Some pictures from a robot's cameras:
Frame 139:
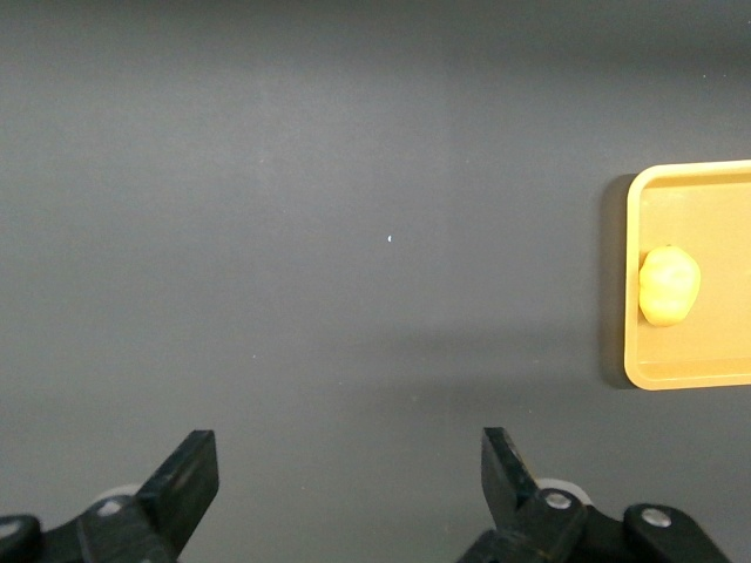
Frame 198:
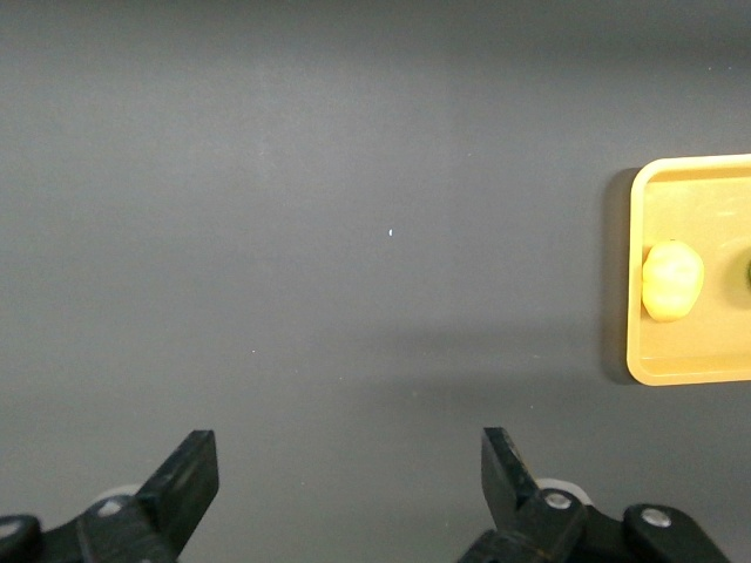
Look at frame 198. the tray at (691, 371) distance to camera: 0.534 meters
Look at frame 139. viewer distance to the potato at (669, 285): 0.489 meters
